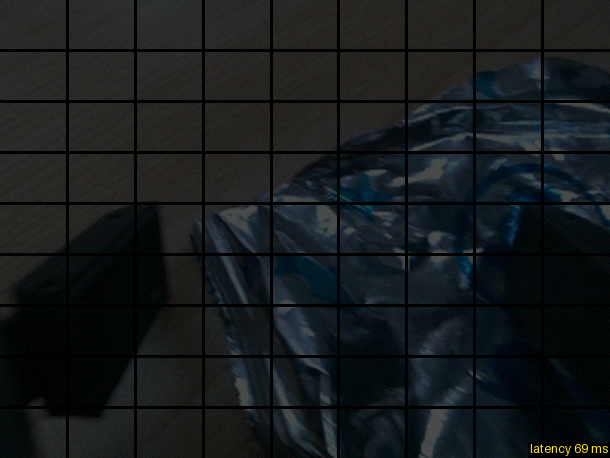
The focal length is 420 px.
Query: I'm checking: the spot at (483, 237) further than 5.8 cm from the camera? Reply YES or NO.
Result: YES
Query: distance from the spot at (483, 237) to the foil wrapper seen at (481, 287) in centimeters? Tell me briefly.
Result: Straight line: 1.1 cm.
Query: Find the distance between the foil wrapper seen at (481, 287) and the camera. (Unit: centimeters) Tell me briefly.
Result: 8.8 cm or so.
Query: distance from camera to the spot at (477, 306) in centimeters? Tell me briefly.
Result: Somewhere near 8.6 cm.
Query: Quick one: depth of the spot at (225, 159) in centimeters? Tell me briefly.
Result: 12.0 cm.
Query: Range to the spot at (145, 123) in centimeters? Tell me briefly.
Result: Somewhere near 12.5 cm.
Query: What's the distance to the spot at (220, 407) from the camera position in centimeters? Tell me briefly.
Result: The camera is 9.7 cm from the spot at (220, 407).
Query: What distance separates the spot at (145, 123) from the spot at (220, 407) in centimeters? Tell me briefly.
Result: Roughly 8.4 cm.
